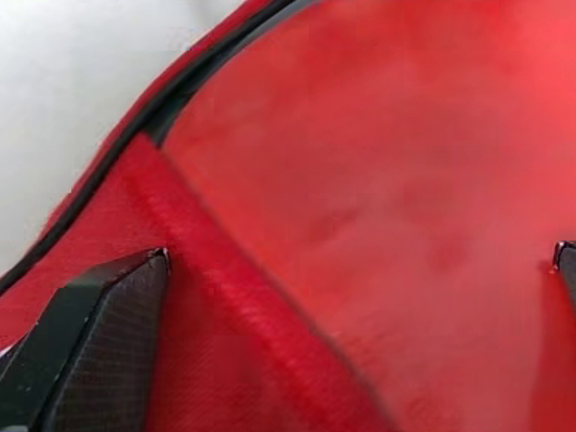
Question: Camera distance of the red fabric at pixel x=429, y=126? Roughly is fine.
Answer: 11 centimeters

Question: Which would the camera see as farther away: the point at x=351, y=48 or the point at x=480, y=331?
Answer: the point at x=351, y=48

Question: From where this photo was taken, how far away is the point at x=487, y=404? Roughly is fine.
Answer: 10 centimeters

